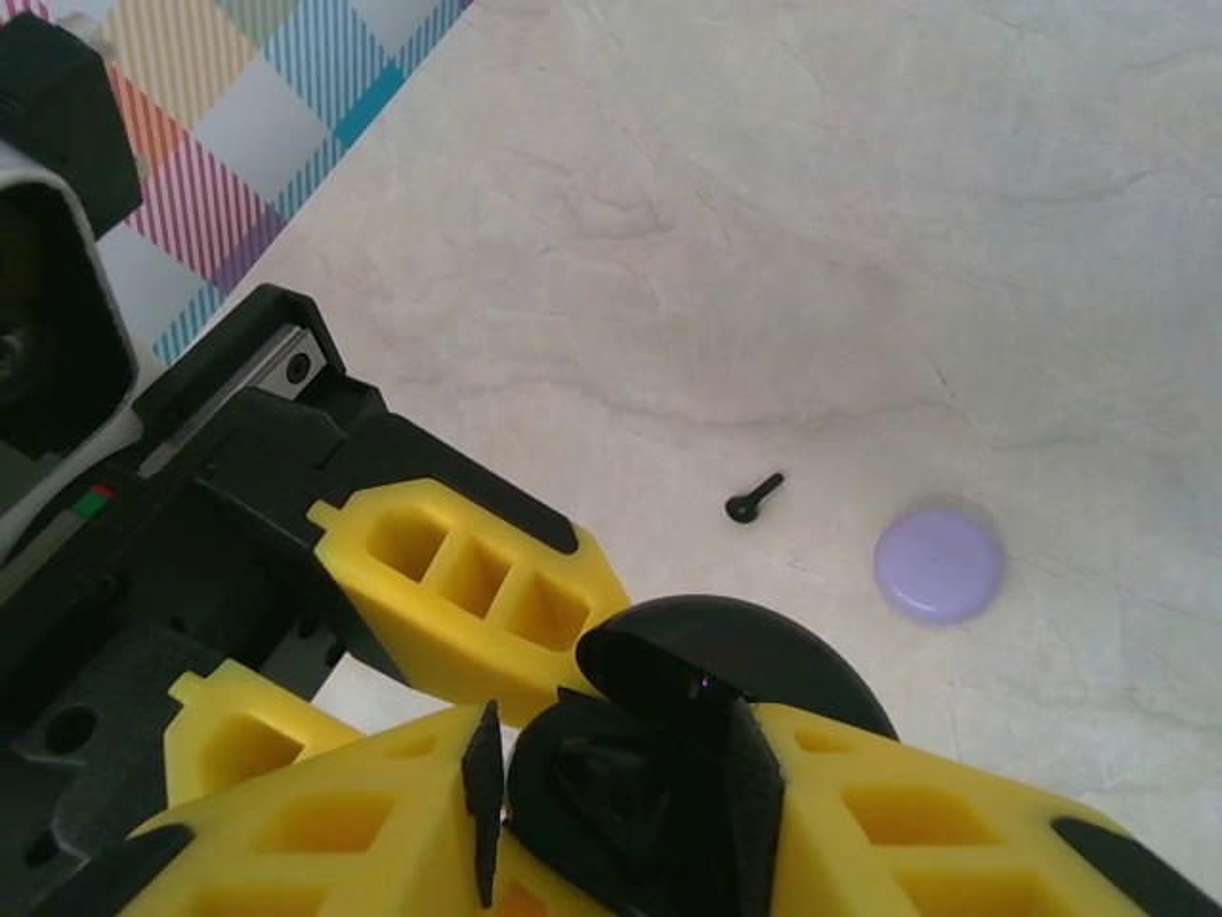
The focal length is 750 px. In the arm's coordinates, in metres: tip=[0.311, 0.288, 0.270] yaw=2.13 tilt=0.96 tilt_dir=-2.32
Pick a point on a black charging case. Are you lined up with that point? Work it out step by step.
Black charging case: at (716, 660)
Going straight down, the gripper lands at: (629, 748)
Error right in the picture ≈ 0.014 m
Error up in the picture ≈ 0.009 m
Picture right, in the arm's axes = (cos(yaw), sin(yaw)) = (cos(2.13), sin(2.13)) = (-0.531, 0.848)
Picture up, in the arm's axes = (-sin(yaw), cos(yaw)) = (-0.848, -0.531)
Move = error right * picture right + error up * picture up = 0.014 * (-0.531, 0.848) + 0.009 * (-0.848, -0.531) = (-0.015, 0.007) m
Goal = tip + move = (0.311, 0.288) + (-0.015, 0.007) = (0.296, 0.295) m
Length of the move = sqrt((-0.015)^2 + 0.007^2) = 0.017 m
Lined up (within 0.02 m)? 0.017 < 0.02, so yes
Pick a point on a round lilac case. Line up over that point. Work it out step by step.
Round lilac case: at (940, 564)
Going straight down, the gripper lands at: (629, 748)
Error right in the picture ≈ 0.059 m
Error up in the picture ≈ 0.089 m
Picture right, in the arm's axes = (cos(yaw), sin(yaw)) = (cos(2.13), sin(2.13)) = (-0.531, 0.848)
Picture up, in the arm's axes = (-sin(yaw), cos(yaw)) = (-0.848, -0.531)
Move = error right * picture right + error up * picture up = 0.059 * (-0.531, 0.848) + 0.089 * (-0.848, -0.531) = (-0.107, 0.003) m
Goal = tip + move = (0.311, 0.288) + (-0.107, 0.003) = (0.204, 0.291) m
Length of the move = sqrt((-0.107)^2 + 0.003^2) = 0.107 m
Lined up to begin with (within 0.02 m)? 0.107 >= 0.02, so no
